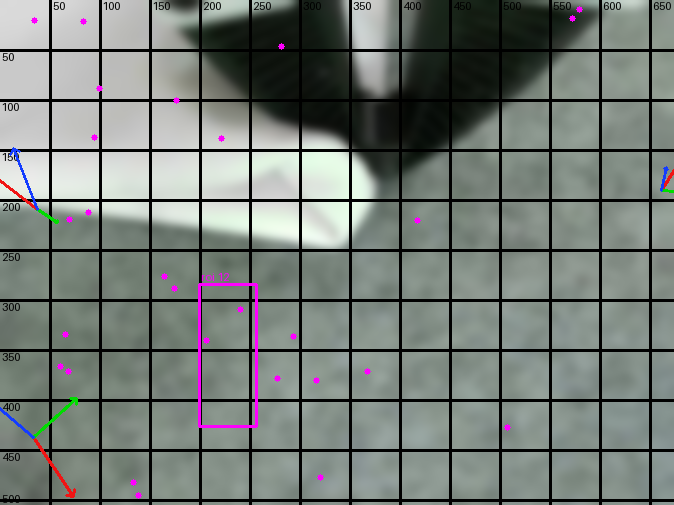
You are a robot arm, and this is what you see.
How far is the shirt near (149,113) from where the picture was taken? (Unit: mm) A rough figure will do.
approx. 110 millimetres
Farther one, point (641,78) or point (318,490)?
point (641,78)
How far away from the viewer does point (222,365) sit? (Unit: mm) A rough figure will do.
approx. 106 millimetres
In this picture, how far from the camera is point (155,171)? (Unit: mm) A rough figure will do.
approx. 107 millimetres
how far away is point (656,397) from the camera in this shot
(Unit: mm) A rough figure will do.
approx. 101 millimetres
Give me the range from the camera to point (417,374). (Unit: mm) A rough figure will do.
approx. 104 millimetres
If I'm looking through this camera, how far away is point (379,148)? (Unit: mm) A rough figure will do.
approx. 113 millimetres
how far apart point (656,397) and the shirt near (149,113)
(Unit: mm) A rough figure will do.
approx. 114 millimetres
